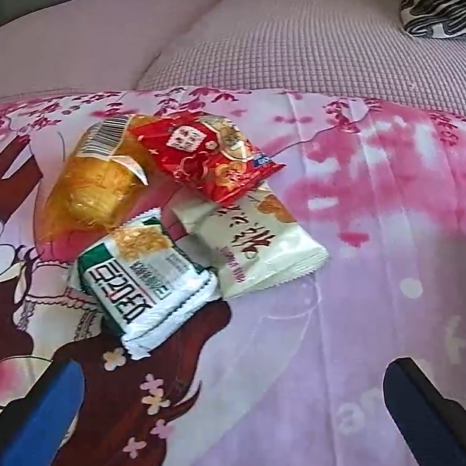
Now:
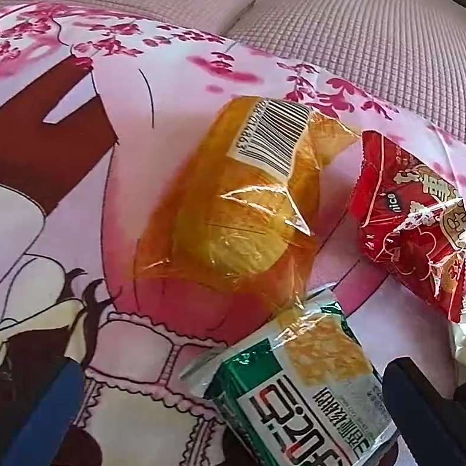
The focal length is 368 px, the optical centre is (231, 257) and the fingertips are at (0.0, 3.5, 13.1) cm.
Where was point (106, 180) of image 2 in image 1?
[36, 197]
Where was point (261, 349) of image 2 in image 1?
[99, 249]
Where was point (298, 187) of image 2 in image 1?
[141, 163]
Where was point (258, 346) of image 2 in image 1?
[97, 248]
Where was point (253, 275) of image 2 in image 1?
[105, 216]
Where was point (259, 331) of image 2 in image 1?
[100, 240]
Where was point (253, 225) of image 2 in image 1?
[90, 187]
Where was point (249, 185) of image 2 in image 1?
[83, 167]
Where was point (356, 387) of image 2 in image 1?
[158, 256]
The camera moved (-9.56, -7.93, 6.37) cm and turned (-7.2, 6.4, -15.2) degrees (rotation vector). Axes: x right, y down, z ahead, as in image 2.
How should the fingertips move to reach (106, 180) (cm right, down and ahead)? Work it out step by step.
Match in image 1: (36, 197)
Lens distortion: too large to triangulate
Estimated depth ≈ 15.6 cm
Right of the camera ≈ -5.6 cm
Down from the camera ≈ -3.4 cm
From the fingertips = (right, down, depth) - fingertips = (-5.6, -3.4, 15.6) - (0.0, 3.5, 13.1) = (-5.6, -6.9, 2.5) cm
Is that point where the fingertips would close? no
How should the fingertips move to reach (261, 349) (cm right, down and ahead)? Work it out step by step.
Match in image 1: (99, 249)
Lens distortion: small
Without the rotation = (99, 249) rotated by (7.2, -6.4, 15.2) degrees = (62, 159)
Shift in x = 62 - 261 = -199 px
Pixels from centre = 62 - 231 = -169 px
Depth = (focal length * move right - pixels from centre * move ahead) / shift = (368 * (-9.56) - (-169) * 6.37) / (-199) = (-3518.08 - (-1076.53)) / (-199) = -2441.55 / (-199) = 12.3 cm
Right of the camera = (x - centre x) * depth / focal length = (261 - 231) * 12.3 / 368 = 1.0 cm
Down from the camera = (y - centre y) * depth / focal length = (349 - 257) * 12.3 / 368 = 3.1 cm
From the fingertips = (right, down, depth) - fingertips = (1.0, 3.1, 12.3) - (0.0, 3.5, 13.1) = (1.0, -0.4, -0.8) cm
Is that point where the fingertips would close? yes
